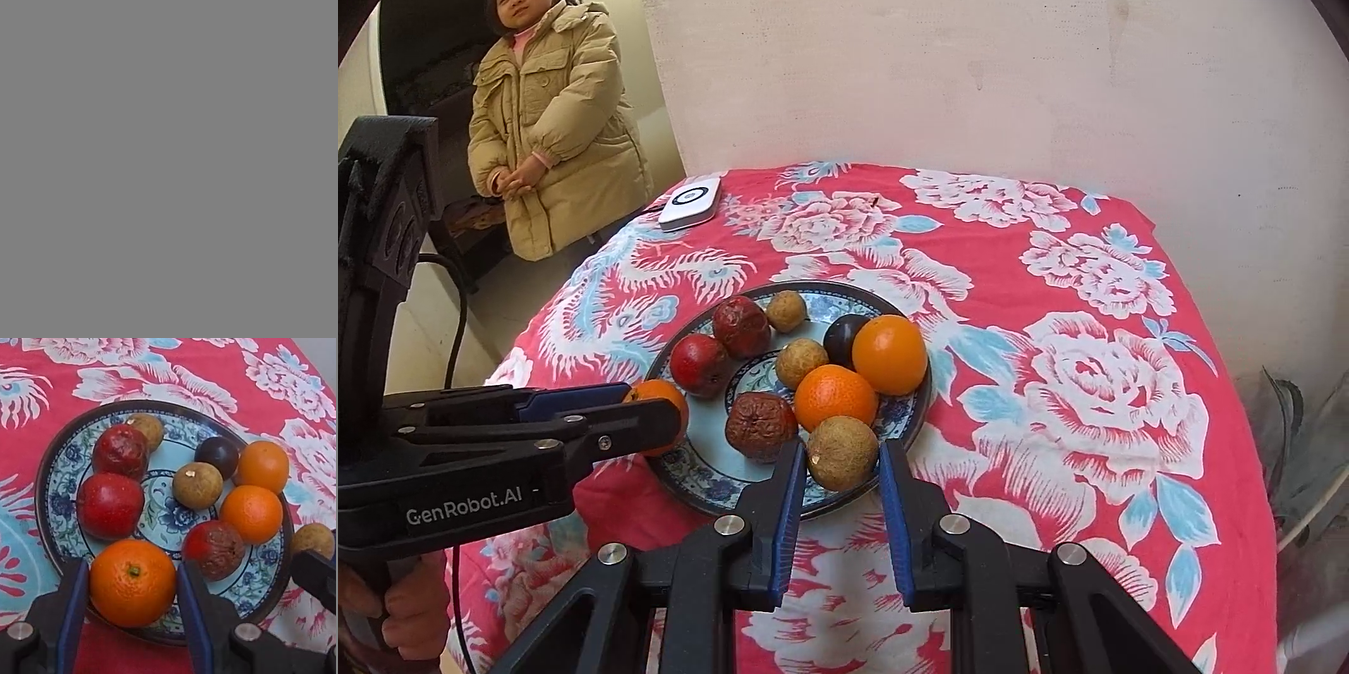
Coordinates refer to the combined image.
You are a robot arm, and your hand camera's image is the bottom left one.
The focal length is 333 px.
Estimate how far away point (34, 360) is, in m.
0.229
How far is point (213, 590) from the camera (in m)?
0.160
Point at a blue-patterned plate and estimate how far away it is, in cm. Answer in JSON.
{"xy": [57, 486], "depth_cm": 16.5}
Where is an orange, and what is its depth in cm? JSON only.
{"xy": [133, 582], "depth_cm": 11.2}
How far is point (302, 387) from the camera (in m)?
0.330
